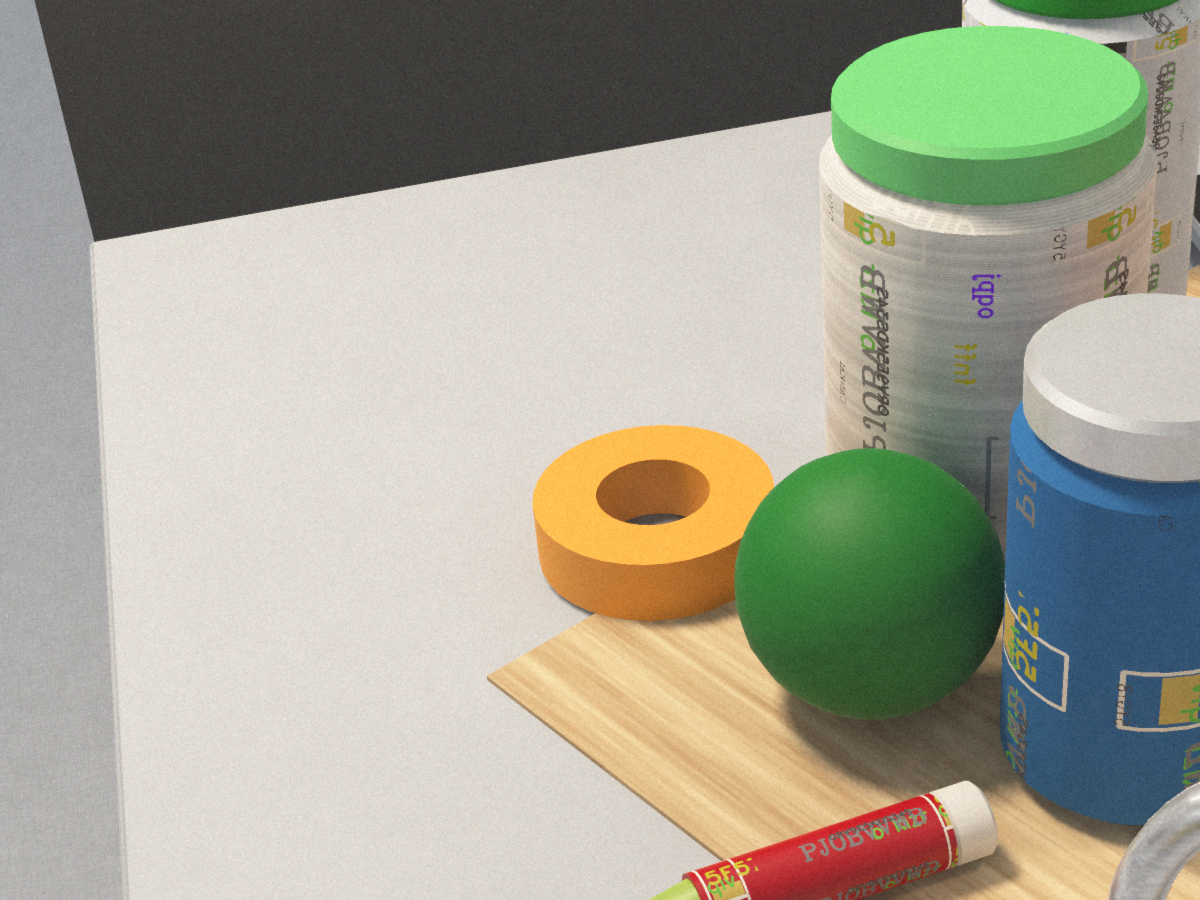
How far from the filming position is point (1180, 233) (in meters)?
0.585

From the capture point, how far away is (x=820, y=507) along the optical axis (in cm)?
47.9

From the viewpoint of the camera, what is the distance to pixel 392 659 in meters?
0.548

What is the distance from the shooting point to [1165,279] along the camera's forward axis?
0.588m

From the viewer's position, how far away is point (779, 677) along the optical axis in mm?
492

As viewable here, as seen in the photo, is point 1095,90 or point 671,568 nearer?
point 1095,90

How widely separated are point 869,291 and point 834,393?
43 mm

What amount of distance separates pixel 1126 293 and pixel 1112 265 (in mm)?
13

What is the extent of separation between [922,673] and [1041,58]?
159mm

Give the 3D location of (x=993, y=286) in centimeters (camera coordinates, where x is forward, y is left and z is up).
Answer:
(48.6, -9.4, 3.9)

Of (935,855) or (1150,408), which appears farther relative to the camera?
(935,855)

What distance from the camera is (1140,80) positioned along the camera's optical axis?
49.6 centimetres

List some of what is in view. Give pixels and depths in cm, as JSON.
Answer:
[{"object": "ball", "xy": [870, 583], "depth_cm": 46.9}]

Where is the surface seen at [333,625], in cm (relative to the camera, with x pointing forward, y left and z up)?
(56.3, 7.4, -4.9)

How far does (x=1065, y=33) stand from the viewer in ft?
1.716

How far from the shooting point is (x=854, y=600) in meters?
0.470

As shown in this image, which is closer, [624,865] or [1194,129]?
[624,865]

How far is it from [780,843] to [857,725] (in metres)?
0.063
